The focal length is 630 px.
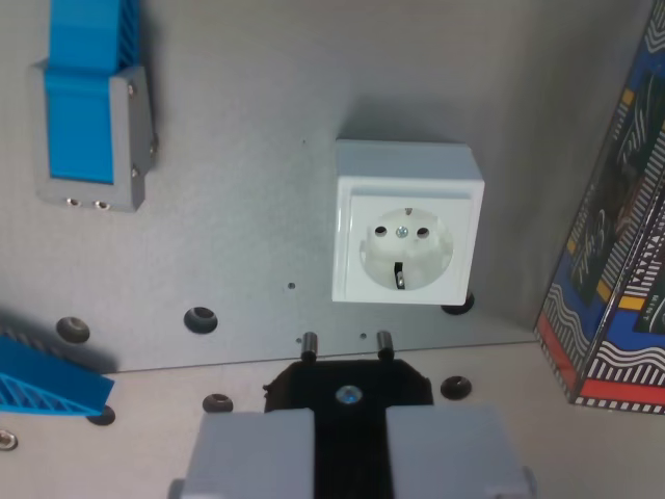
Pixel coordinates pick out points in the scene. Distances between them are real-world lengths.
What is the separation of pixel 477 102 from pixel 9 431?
326mm

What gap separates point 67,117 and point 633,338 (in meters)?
0.25

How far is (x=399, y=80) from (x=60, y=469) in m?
0.31

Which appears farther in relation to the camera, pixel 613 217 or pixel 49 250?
pixel 49 250

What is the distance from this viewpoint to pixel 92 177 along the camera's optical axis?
26.2 centimetres

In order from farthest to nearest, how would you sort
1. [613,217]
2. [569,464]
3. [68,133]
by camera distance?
[569,464] → [613,217] → [68,133]

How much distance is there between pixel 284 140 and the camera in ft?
0.97

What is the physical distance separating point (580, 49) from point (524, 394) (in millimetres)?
195

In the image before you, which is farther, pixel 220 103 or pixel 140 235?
pixel 140 235

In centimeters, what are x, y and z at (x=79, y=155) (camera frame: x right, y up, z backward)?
(-10.5, 4.0, -25.8)

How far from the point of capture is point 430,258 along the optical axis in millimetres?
282

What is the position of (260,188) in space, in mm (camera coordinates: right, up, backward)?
(-38, 32, -307)

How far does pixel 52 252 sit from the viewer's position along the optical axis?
0.32 meters

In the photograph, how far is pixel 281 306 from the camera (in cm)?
34.0

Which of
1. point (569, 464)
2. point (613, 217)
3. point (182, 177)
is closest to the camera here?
point (613, 217)

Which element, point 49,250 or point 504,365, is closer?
point 49,250

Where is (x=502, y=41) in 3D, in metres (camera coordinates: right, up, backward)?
(0.071, 0.093, -0.277)

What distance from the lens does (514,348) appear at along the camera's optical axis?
1.165 ft

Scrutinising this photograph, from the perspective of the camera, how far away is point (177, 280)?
1.085ft

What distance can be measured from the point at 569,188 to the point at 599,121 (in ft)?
0.11

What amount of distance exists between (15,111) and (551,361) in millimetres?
281

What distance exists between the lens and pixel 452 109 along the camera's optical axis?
0.29 meters

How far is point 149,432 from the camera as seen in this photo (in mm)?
380
